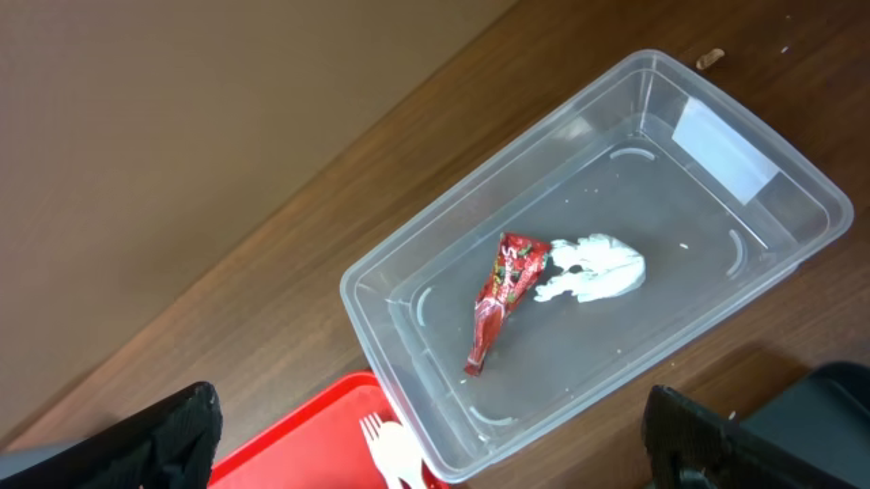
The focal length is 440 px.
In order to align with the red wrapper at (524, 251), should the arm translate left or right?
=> Right.
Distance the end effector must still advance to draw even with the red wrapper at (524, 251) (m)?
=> ~0.292 meters.
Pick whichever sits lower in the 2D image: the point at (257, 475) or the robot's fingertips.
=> The point at (257, 475).
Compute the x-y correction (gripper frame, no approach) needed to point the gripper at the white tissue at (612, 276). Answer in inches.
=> 5.8 inches right; 4.1 inches down.
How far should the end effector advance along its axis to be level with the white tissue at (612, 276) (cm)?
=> ~24.7 centimeters.
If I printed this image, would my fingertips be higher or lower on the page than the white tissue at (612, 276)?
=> Lower.
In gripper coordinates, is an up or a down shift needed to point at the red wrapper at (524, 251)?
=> Down.
